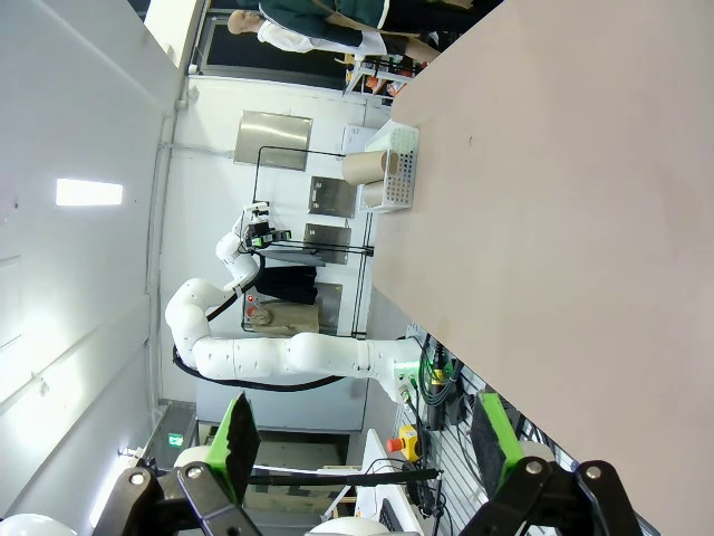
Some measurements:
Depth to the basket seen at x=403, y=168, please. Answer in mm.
roughly 904 millimetres
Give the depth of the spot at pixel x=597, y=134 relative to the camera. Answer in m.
roughly 0.346 metres
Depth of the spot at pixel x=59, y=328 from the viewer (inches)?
roughly 80.0 inches
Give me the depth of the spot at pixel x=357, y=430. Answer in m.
roughly 4.465 metres
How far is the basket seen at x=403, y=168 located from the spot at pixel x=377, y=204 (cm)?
roughly 11.9 centimetres
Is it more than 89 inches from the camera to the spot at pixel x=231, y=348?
no
